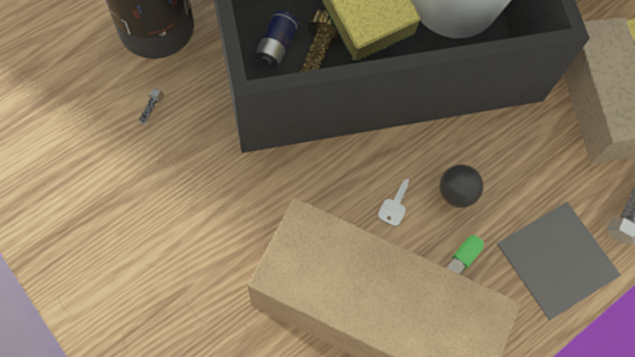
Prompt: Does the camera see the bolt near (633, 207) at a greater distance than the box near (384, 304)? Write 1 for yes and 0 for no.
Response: 1

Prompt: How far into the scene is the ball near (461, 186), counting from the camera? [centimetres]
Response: around 66.4 cm

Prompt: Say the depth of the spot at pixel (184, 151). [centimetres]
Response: around 70.4 cm

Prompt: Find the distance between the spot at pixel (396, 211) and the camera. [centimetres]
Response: around 69.0 cm

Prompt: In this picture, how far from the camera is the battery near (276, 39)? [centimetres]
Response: around 71.7 cm

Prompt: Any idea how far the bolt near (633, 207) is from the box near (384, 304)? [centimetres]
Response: around 26.7 cm

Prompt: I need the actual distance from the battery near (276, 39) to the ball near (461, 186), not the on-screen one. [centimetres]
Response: around 22.4 cm

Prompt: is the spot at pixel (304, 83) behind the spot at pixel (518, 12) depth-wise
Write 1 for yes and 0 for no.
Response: 0

